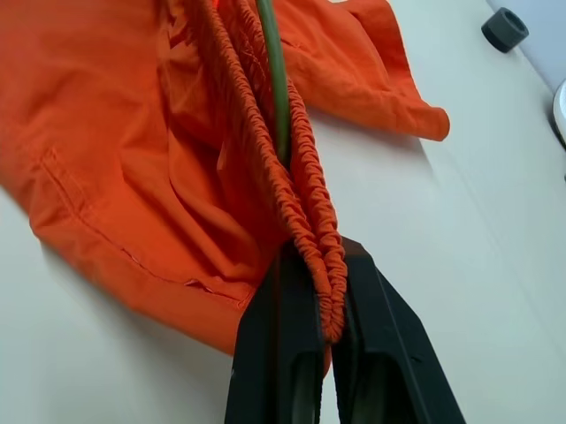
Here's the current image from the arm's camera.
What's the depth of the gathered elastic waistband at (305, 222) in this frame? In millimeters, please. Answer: 74 millimeters
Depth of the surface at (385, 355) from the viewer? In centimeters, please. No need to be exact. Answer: 6 centimeters
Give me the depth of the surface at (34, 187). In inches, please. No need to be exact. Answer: 6 inches
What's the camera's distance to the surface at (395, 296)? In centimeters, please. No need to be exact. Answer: 7 centimeters
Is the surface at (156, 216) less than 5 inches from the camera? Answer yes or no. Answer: no
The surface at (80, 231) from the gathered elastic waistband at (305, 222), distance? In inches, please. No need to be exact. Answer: 4 inches
